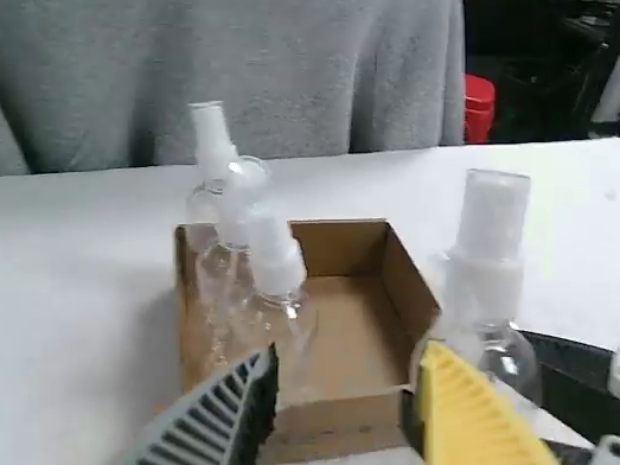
Input: Please estimate how far pixel [114, 339] lies from pixel [159, 204]. Report lengths in cm.
Output: Approximately 16.6 centimeters
Input: depth of pixel [14, 390]
Report lengths in cm.
Output: Approximately 35.4 centimeters
Input: How far does the camera sit from pixel [140, 284]? Report lengths in cm.
Output: Approximately 44.5 centimeters
Input: How much distance separates the camera from pixel [454, 463]? Report lengths in cm.
Output: Approximately 8.6 centimeters
Input: Please report the distance between the lens and pixel [440, 248]. Report lengths in cm.
Output: Approximately 51.0 centimeters
Input: Find the difference in distance from the camera, pixel [311, 33] versus pixel [114, 339]. Report lengths in cm.
Output: Approximately 14.4 centimeters
Input: Estimate how far from the lens pixel [159, 204] is. Report lengths in cm.
Output: Approximately 52.5 centimeters
Input: how far is it pixel [311, 33] to pixel [140, 284]
Report lengths in cm.
Output: Approximately 29.5 centimeters
